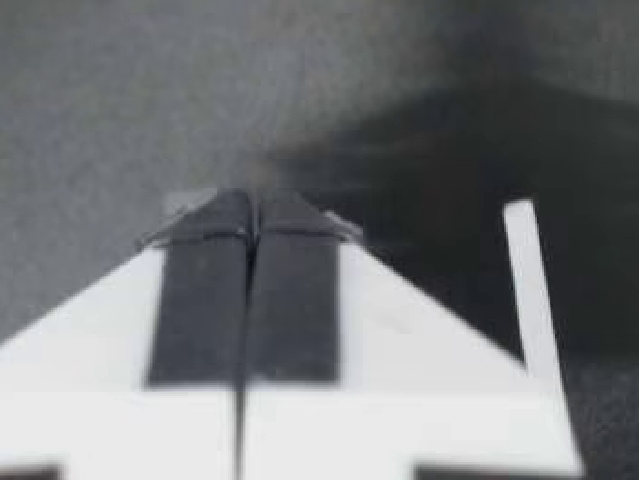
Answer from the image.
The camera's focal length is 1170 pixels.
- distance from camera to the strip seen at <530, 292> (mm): 356
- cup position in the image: Cup not found.
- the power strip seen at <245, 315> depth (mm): Not in this picture.
